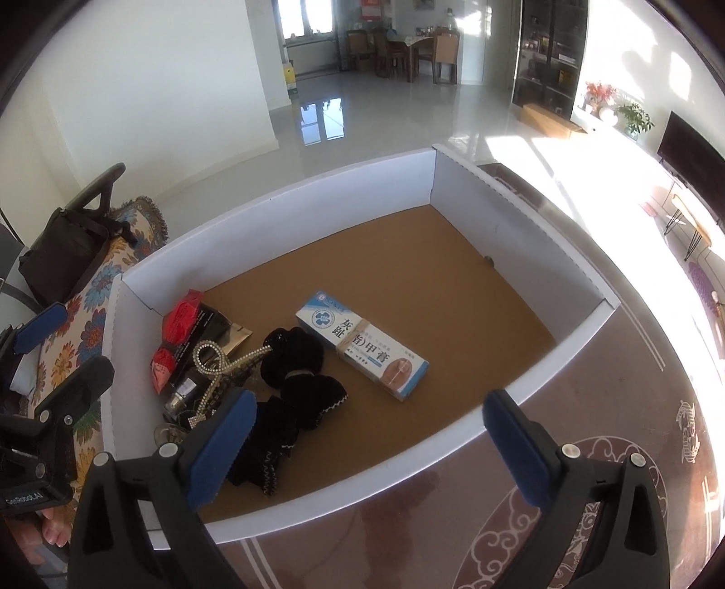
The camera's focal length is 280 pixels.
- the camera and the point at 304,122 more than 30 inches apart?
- yes
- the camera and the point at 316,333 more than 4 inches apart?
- yes
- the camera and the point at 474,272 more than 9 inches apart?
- yes
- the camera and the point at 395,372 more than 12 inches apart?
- no
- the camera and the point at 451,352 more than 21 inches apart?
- no
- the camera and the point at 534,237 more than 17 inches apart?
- no
